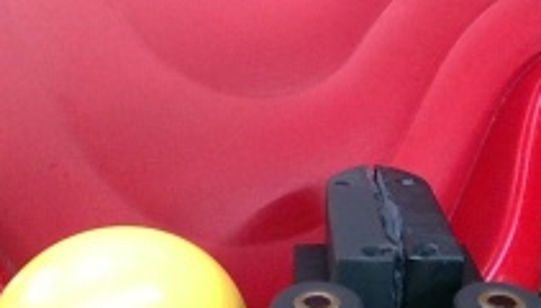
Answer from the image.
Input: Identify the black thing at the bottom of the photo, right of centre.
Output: It appears to be part of the gripper, a black block with a seam down its middle and round fittings on either side.
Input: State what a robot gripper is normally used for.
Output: It is normally used for grasping and holding objects so they can be moved.
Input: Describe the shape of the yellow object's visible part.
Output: It is a smooth, rounded dome.
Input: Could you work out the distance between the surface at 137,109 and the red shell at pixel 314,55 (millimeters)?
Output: ~41 mm
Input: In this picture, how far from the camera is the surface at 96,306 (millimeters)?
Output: 65 mm from the camera.
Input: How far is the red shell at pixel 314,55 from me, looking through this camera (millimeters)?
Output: Depth: 129 mm.
